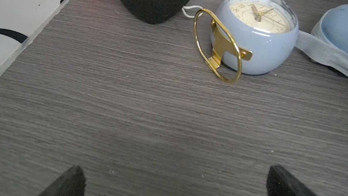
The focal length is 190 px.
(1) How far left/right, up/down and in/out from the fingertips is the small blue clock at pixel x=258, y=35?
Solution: Right by 0.079 m; up by 0.035 m; forward by 0.108 m
